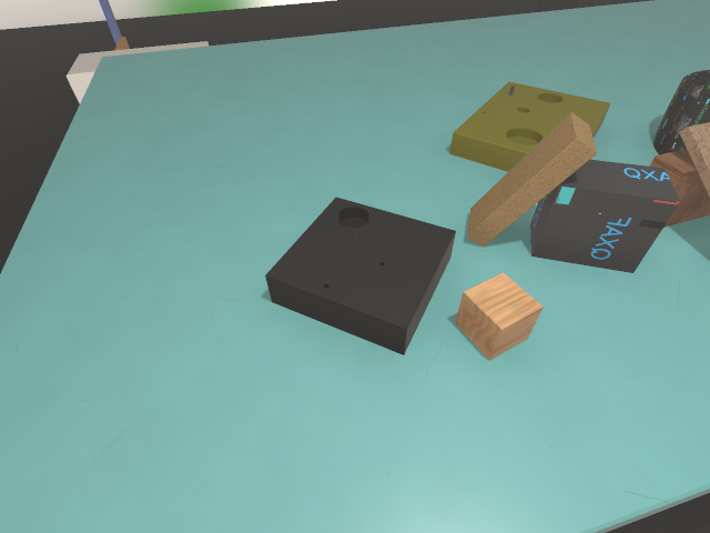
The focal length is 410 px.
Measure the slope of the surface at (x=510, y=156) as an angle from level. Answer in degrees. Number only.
90
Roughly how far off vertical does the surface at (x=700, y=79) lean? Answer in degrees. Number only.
0
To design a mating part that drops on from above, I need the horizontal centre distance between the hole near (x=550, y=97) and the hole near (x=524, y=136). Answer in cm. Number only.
13
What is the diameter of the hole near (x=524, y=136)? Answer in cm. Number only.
4
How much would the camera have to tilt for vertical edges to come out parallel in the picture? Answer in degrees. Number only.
45
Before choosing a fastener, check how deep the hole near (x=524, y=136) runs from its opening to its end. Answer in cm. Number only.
1
